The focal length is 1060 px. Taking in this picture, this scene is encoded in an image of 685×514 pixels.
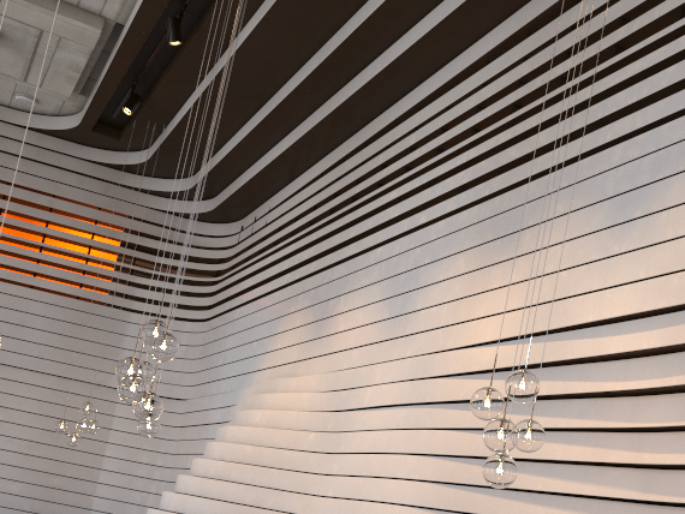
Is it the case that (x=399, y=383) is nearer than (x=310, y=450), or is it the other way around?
(x=399, y=383)

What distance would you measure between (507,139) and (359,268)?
2329 millimetres

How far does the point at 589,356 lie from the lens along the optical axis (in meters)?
5.67

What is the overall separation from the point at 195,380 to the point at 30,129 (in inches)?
156

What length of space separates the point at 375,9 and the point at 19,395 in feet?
25.8

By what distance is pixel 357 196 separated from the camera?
10.3 meters

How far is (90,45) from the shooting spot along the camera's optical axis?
462 inches

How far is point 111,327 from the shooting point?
47.0 feet

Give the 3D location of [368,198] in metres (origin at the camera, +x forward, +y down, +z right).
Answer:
(9.69, -0.51, 0.24)

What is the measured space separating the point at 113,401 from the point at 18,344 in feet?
4.59

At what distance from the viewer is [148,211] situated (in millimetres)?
14917

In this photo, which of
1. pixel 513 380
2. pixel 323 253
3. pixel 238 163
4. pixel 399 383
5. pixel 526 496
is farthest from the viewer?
pixel 238 163

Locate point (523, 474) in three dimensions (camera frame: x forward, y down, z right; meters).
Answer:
(6.23, 1.30, 1.09)

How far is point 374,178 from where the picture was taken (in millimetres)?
9823

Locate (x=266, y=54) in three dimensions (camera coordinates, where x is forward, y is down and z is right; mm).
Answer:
(10399, -1854, -695)

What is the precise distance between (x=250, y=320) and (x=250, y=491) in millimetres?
3229

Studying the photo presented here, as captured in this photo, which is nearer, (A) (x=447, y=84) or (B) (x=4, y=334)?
(A) (x=447, y=84)

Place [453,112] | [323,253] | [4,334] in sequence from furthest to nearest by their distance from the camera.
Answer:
[4,334] → [323,253] → [453,112]

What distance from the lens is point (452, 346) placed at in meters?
7.14

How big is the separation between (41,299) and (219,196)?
2694mm

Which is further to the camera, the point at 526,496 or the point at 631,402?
the point at 526,496

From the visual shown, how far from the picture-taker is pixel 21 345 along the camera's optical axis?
46.3ft

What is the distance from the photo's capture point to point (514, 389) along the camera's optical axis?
4999 mm
